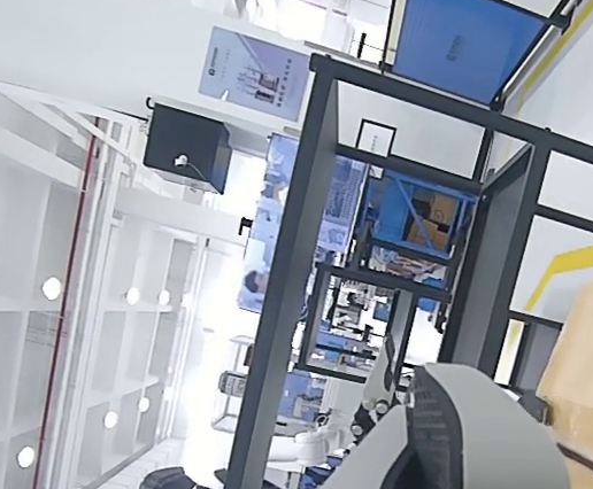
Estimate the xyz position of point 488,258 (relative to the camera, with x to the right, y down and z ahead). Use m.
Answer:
(0.302, 0.019, 0.886)

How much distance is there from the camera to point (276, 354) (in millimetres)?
848

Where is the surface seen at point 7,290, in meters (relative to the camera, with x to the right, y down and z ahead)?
(-2.182, 0.394, 4.826)

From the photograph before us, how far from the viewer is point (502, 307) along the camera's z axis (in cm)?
76.0

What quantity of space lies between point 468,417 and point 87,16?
390.8cm

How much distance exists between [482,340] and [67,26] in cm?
345.8

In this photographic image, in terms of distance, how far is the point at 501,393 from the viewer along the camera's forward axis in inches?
3.92

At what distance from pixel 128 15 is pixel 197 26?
1.208ft

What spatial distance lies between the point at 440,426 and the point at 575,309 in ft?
1.078

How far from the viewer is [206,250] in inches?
224.69

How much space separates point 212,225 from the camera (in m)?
5.208

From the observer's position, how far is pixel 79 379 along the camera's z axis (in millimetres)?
5072

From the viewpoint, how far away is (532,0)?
2.554m

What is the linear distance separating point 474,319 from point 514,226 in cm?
18.7

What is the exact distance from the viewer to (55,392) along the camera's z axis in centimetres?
505.2

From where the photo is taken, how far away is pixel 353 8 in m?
5.563

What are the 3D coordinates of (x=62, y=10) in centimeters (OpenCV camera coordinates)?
(-124.4, -123.5, 362.9)
